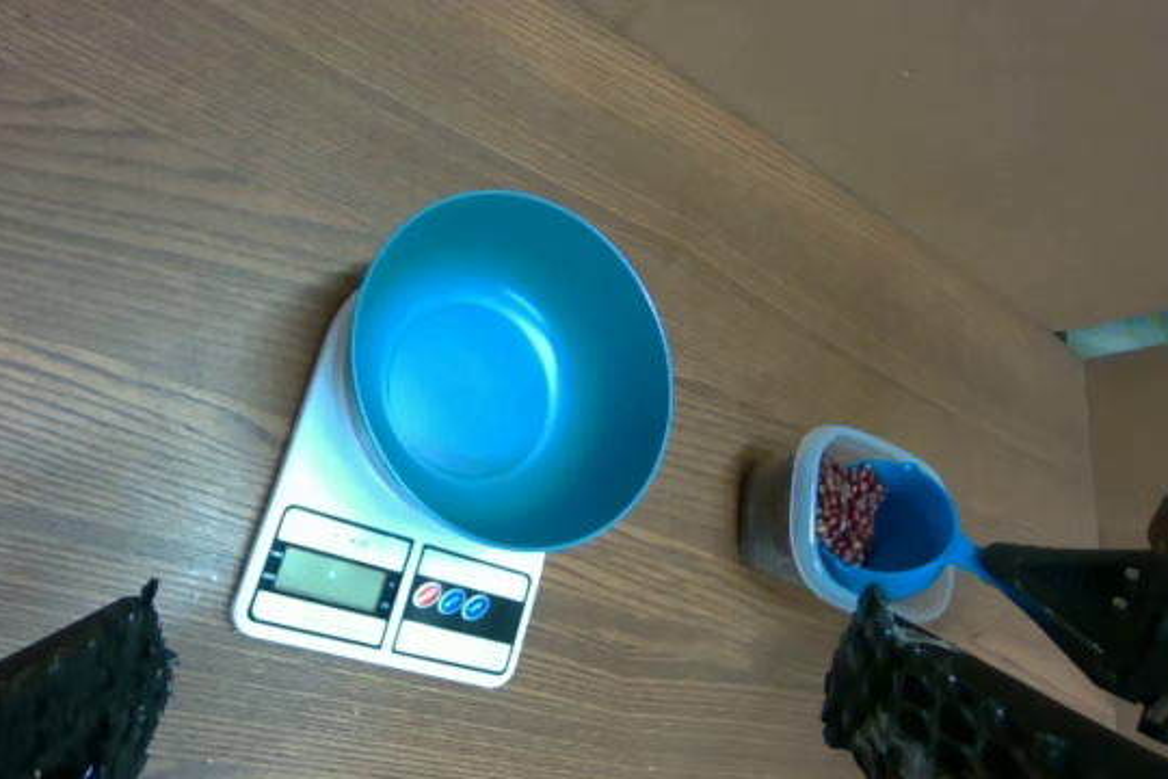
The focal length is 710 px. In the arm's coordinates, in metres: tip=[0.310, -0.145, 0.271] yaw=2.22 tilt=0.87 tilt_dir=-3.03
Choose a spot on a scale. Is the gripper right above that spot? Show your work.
Scale: at (368, 587)
Going straight down, the gripper lands at: (196, 588)
Gap right in the picture ≈ 0.076 m
Gap up in the picture ≈ 0.001 m
Picture right, in the arm's axes = (cos(yaw), sin(yaw)) = (cos(2.22), sin(2.22)) = (-0.605, 0.797)
Picture up, in the arm's axes = (-sin(yaw), cos(yaw)) = (-0.797, -0.605)
Move = gap right × picture right + gap up × picture up = 0.076 × (-0.605, 0.797) + 0.001 × (-0.797, -0.605) = (-0.047, 0.060) m
Goal = tip + move = (0.310, -0.145) + (-0.047, 0.060) = (0.263, -0.085) m
Distance to move = √((-0.047)² + 0.060²) = 0.076 m
Lined up (within 0.02 m)? 0.076 ≥ 0.02, so no
